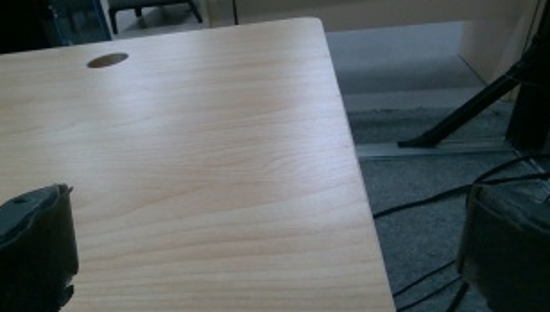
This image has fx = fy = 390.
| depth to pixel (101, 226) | 195 mm |
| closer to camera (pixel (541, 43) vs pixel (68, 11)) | Pixel (541, 43) |
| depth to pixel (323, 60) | 369 mm |
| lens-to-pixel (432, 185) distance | 1181 mm |
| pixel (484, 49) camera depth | 1627 mm |
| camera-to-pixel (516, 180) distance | 1158 mm |
